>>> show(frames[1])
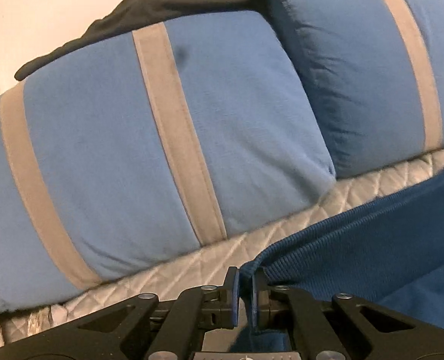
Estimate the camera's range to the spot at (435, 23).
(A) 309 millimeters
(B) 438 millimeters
(A)
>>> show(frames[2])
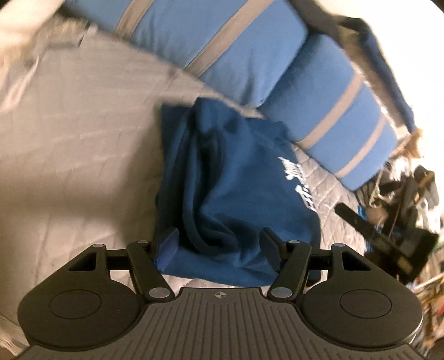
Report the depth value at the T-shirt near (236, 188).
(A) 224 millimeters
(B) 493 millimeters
(A)
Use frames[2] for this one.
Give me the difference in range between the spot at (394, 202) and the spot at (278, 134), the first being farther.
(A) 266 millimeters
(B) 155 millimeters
(A)
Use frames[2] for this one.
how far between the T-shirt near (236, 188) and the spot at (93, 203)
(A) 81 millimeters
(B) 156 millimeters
(B)
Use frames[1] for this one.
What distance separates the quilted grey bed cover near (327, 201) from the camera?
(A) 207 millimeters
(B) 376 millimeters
(B)
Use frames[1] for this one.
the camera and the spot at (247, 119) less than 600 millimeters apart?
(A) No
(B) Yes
(B)
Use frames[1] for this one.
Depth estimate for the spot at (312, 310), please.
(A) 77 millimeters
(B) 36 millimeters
(A)
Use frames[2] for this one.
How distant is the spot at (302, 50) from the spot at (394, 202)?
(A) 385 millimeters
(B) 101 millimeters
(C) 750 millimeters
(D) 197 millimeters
(C)
